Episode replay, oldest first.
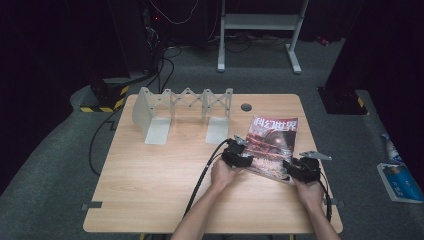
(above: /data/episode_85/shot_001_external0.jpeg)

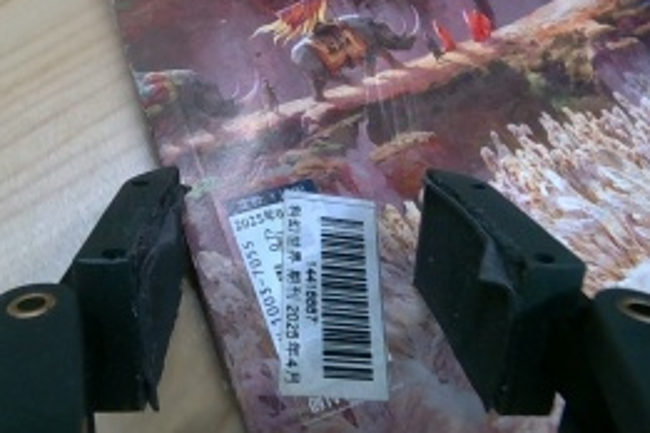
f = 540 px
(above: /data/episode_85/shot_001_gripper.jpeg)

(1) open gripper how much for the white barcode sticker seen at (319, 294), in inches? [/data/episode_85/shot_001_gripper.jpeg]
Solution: ~0.7 in.
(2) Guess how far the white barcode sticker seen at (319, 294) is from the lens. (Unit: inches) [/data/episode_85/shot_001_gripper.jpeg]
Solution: ~3.7 in.
